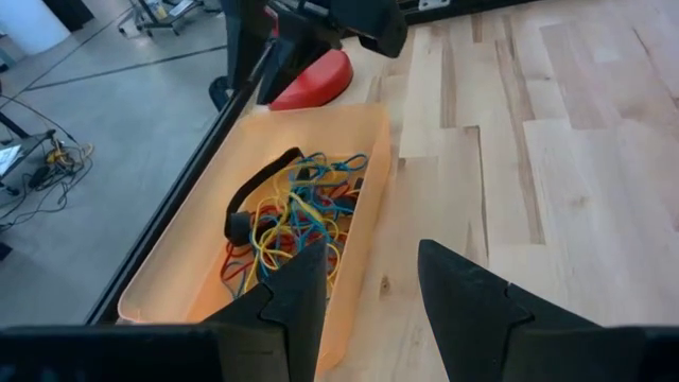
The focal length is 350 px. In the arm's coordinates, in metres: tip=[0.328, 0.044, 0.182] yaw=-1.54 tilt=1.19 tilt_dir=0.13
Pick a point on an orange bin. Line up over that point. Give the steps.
Orange bin: pixel (175, 292)
Where the gripper would land: below the image
Offset right in the image ≈ -0.222 m
Offset up in the image ≈ 0.113 m
Image right, in the arm's axes = (cos(yaw), sin(yaw)) = (cos(-1.54), sin(-1.54)) = (0.031, -1.000)
Image up, in the arm's axes = (-sin(yaw), cos(yaw)) = (1.000, 0.031)
Move = offset right * image right + offset up * image up = -0.222 * (0.031, -1.000) + 0.113 * (1.000, 0.031) = (0.106, 0.226) m
New position = tip + move = (0.328, 0.044) + (0.106, 0.226) = (0.434, 0.270) m
Distance to move = sqrt(0.106^2 + 0.226^2) = 0.250 m
Lined up before moving (within 0.02 m)? 0.250 >= 0.02, so no
